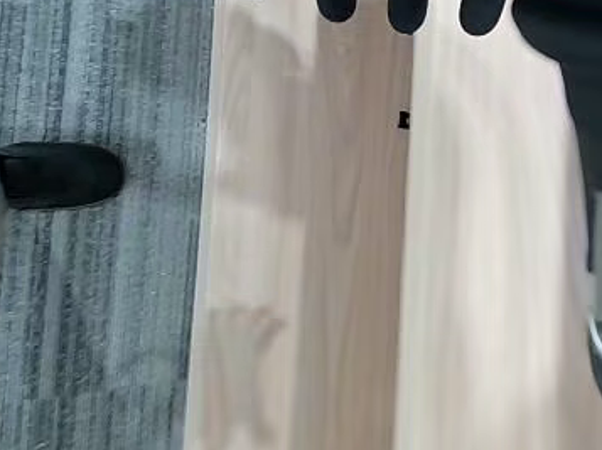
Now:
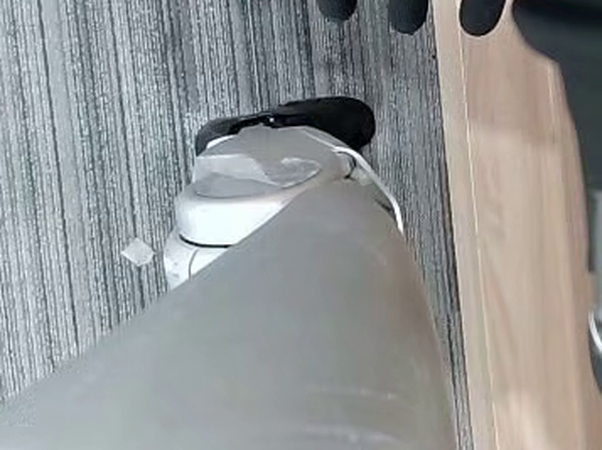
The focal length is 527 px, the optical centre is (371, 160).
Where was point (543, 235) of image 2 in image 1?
[277, 307]
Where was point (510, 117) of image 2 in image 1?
[260, 189]
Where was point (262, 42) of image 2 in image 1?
[4, 75]
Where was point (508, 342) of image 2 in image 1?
[223, 415]
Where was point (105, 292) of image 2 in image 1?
out of view
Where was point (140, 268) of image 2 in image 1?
out of view
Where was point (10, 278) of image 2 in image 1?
out of view
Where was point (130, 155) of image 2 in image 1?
out of view
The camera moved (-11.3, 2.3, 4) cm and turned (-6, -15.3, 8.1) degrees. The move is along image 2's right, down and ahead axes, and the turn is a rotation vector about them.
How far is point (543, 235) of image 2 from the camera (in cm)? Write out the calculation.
In image 1: (277, 307)
Lens distortion: small
With the camera's turn undone = (277, 307) rotated by (6, 15.3, -8.1) degrees = (436, 250)
Disparity in x = 436 - 543 = -107 px
Pixels from centre = 436 - 371 = 65 px
Depth = (focal length * move right - pixels from centre * move ahead) / disparity = (527 * (-11.3) - 65 * 4) / (-107) = (-5955.1 - 260) / (-107) = -6215.1 / (-107) = 58.1 cm
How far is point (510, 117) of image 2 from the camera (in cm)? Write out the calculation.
In image 1: (260, 189)
Lens distortion: small
With the camera's turn undone = (260, 189) rotated by (6, 15.3, -8.1) degrees = (403, 139)
Disparity in x = 403 - 510 = -107 px
Pixels from centre = 403 - 371 = 32 px
Depth = (focal length * move right - pixels from centre * move ahead) / disparity = (527 * (-11.3) - 32 * 4) / (-107) = (-5955.1 - 128) / (-107) = -6083.1 / (-107) = 56.9 cm
